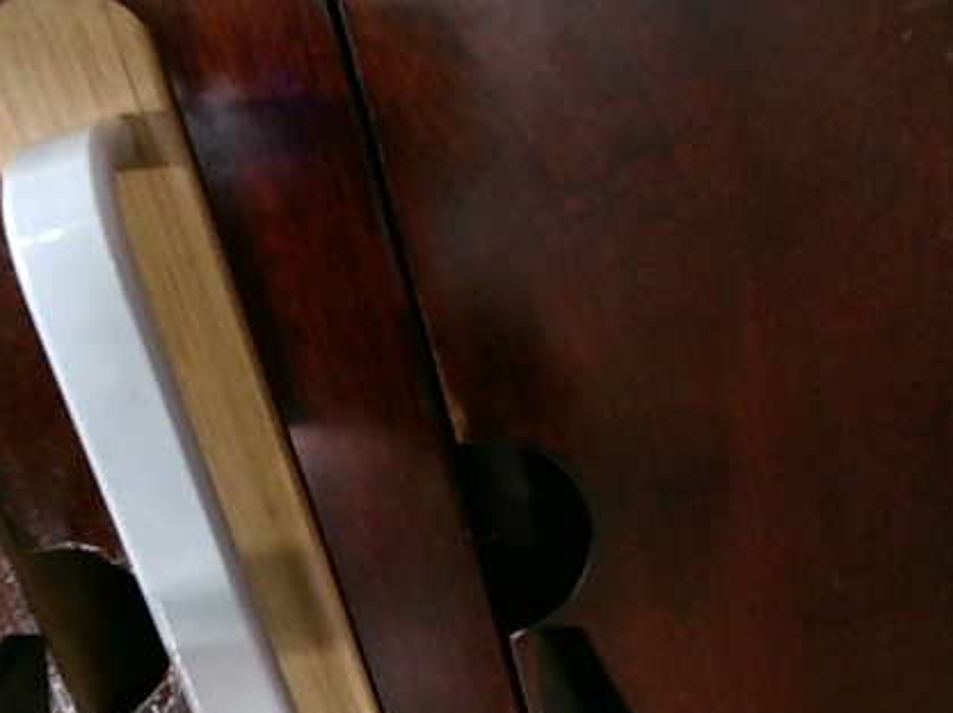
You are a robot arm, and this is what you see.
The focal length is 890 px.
offset from gripper axis to the handle located at (151, 515): left 0.016 meters, then up 0.031 meters
the handle located at (151, 515) camera distance: 0.124 meters
